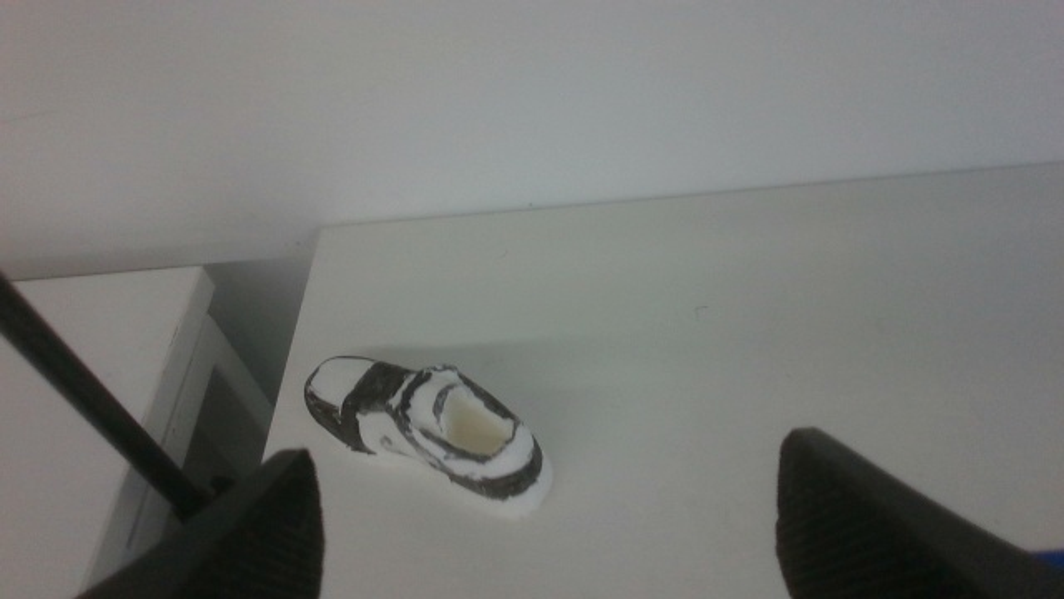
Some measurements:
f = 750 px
<question>How much is the width of the shoe?</question>
<answer>5.6 cm</answer>
<question>Roughly how far is the pale cabinet near column 147, row 341 from the shoe near column 429, row 428 in the actual scene?</question>
<answer>29.0 cm</answer>
<question>Which lies at the greater depth: the pale cabinet or the shoe?</question>
<answer>the pale cabinet</answer>
